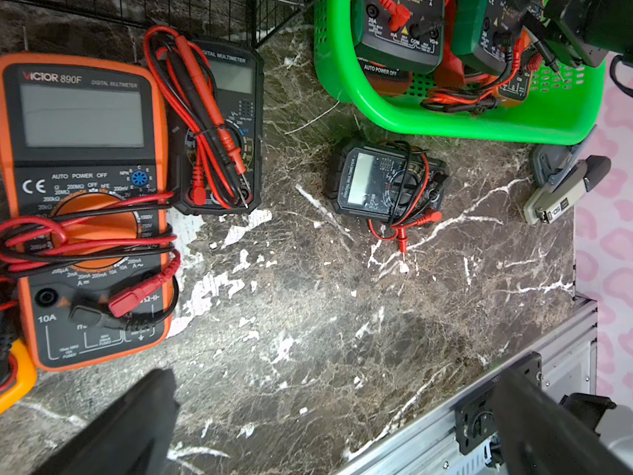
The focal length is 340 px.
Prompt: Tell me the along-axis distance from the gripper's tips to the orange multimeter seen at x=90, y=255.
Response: Roughly 0.093 m

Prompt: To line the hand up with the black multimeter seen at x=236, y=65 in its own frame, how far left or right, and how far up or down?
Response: Left 0.072 m / up 0.057 m

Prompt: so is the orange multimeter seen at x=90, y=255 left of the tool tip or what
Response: Yes

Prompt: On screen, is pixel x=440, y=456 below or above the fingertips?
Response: Below

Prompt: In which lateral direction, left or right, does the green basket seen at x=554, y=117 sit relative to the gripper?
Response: Right

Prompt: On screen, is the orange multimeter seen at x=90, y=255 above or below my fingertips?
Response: Above

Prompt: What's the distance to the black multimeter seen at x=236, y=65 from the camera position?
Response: Roughly 0.248 m

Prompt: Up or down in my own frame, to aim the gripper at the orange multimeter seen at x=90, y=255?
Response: Down

